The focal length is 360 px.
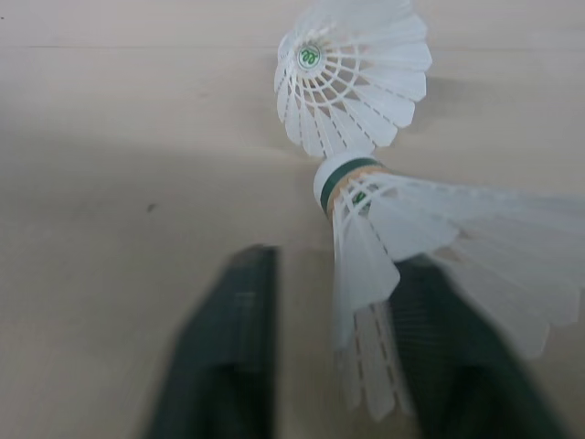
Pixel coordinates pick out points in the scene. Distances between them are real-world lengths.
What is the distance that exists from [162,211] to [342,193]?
2.65 inches

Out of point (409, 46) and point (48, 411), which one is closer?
point (48, 411)

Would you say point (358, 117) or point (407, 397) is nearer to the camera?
point (407, 397)

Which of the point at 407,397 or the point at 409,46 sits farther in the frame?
the point at 409,46

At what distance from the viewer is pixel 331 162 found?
0.113 meters

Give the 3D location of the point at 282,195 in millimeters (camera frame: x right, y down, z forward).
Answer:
(-4, -10, 134)

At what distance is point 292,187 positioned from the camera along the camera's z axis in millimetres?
137

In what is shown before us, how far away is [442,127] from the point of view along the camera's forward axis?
146 millimetres

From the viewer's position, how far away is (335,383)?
0.073m

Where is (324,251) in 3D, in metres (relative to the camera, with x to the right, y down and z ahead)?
(0.010, 0.010, 0.114)

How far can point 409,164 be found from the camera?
0.136 metres

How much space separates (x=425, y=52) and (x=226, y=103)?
3.51 inches

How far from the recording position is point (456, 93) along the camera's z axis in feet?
0.520

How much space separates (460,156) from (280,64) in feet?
0.271

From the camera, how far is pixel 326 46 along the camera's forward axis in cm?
15.0

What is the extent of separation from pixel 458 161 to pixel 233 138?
0.091 metres

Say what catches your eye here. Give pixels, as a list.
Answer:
- shuttlecock (430, 248)

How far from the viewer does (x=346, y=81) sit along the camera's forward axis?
5.86 inches
